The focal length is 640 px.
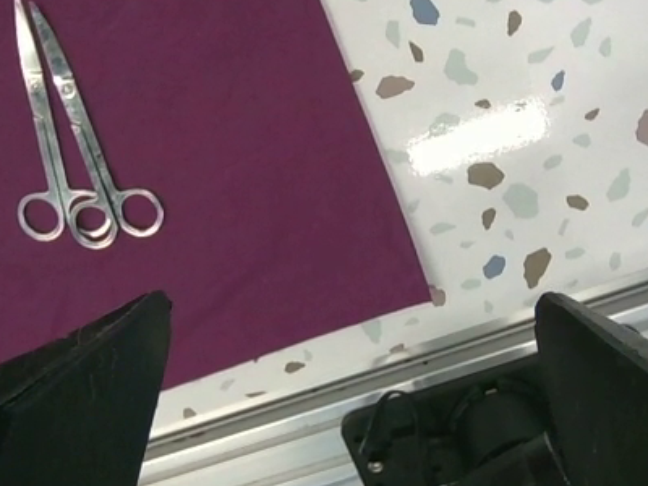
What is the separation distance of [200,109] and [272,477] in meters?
0.250

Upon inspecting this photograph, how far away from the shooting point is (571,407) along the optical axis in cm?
12.2

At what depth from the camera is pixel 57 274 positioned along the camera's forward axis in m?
0.392

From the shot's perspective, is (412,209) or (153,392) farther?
(412,209)

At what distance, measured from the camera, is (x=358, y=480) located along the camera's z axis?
0.436m

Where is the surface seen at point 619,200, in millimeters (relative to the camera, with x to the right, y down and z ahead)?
(174, -25, 365)

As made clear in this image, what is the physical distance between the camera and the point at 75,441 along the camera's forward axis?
10.1cm

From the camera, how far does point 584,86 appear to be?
13.56 inches

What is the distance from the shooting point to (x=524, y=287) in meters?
0.387

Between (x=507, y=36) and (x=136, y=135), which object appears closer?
(x=507, y=36)

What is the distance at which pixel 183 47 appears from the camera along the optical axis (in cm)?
34.4

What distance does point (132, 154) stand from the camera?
0.365 metres

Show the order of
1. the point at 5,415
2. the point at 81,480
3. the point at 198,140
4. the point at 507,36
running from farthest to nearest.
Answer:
1. the point at 198,140
2. the point at 507,36
3. the point at 81,480
4. the point at 5,415

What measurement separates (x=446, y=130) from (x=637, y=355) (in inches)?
10.65

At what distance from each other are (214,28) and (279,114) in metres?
0.056

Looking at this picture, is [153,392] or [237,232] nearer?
[153,392]

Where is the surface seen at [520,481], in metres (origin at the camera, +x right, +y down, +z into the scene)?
(0.091, 0.110, 0.289)

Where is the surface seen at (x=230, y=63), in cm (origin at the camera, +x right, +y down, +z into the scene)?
(-5.0, -9.7, 34.6)

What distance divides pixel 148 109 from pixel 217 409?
19.7cm

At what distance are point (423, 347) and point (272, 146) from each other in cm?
15.8

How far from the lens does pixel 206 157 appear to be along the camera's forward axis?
14.33 inches

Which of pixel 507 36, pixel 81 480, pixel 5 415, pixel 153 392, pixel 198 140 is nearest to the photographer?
pixel 5 415

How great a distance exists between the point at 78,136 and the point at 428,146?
0.646 ft
